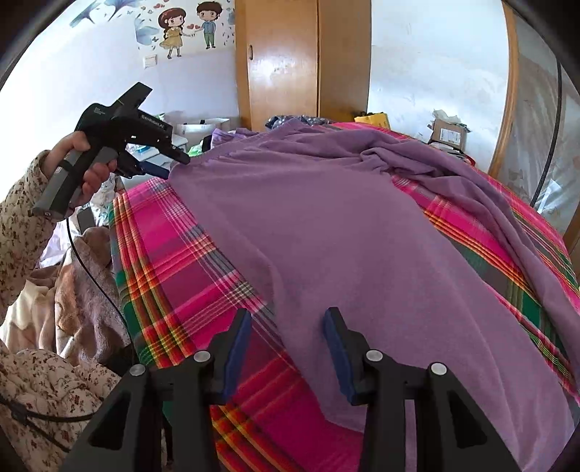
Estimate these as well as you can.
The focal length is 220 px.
Locate a plaid blanket with one point. If it isn't there, say "n/a".
Answer:
x=174, y=261
